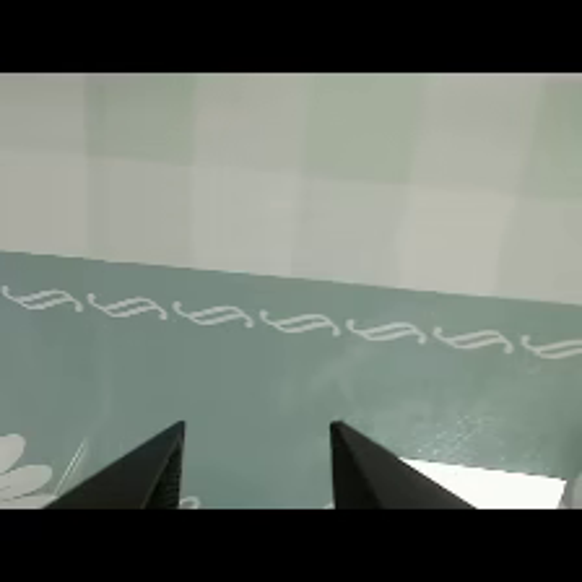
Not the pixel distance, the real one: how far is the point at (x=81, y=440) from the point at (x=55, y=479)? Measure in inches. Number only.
1
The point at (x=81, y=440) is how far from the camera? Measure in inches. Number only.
11
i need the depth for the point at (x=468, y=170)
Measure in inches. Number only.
9
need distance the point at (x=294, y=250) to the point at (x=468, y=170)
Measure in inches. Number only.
3
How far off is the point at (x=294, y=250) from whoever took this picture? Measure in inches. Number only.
9
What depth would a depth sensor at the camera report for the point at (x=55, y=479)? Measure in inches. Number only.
11
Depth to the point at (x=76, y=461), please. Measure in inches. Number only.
11
